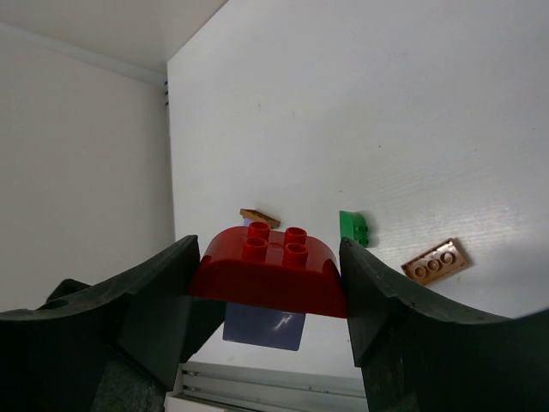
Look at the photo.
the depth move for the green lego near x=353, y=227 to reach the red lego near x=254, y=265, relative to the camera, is closer
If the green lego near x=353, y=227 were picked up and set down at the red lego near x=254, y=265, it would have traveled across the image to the left.
